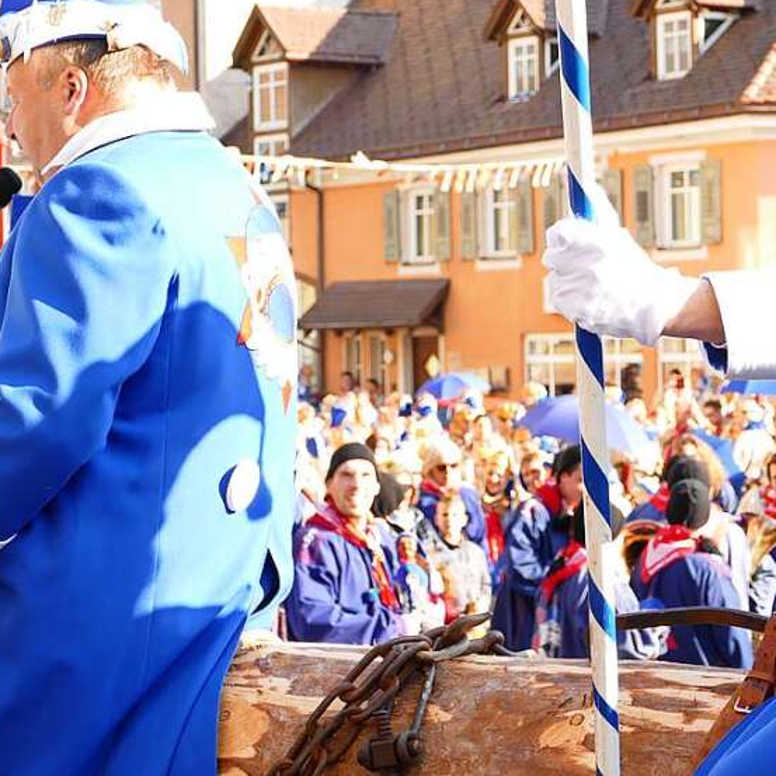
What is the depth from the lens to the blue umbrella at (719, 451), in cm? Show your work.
Edges: (698, 428), (740, 475)
Actual span across the view ≈ 41.5 cm
Span in pixels = sqrt((740 - 698)^2 + (475 - 428)^2) = 63 px
Focal length ≈ 2270 px
Depth = focal length * actual span / span in pixels = 2270 * 41.5 / 63 = 1495.3 cm
